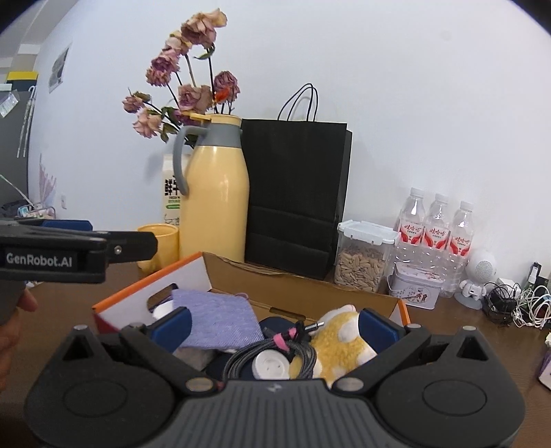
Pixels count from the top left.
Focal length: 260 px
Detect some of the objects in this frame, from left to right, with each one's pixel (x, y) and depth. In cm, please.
- dried pink flower: [132, 104], 53.7 cm
- dried pink flower: [147, 124], 48.7 cm
- dried pink flower: [154, 77], 47.9 cm
- yellow mug: [166, 235], 47.1 cm
- dried pink flower: [167, 61], 39.3 cm
- dried pink flower: [175, 41], 40.9 cm
- dried pink flower: [199, 99], 45.7 cm
- yellow thermos jug: [214, 186], 44.0 cm
- purple cloth: [220, 322], 26.8 cm
- dried pink flower: [224, 80], 44.1 cm
- coiled black cable: [232, 369], 22.9 cm
- cardboard box: [269, 293], 39.8 cm
- black paper bag: [298, 171], 51.1 cm
- yellow plush toy: [339, 346], 22.1 cm
- clear plastic food container: [365, 247], 47.0 cm
- clear plastic bottle: [412, 216], 51.0 cm
- clear plastic bottle: [437, 221], 48.7 cm
- clear plastic bottle: [462, 230], 45.4 cm

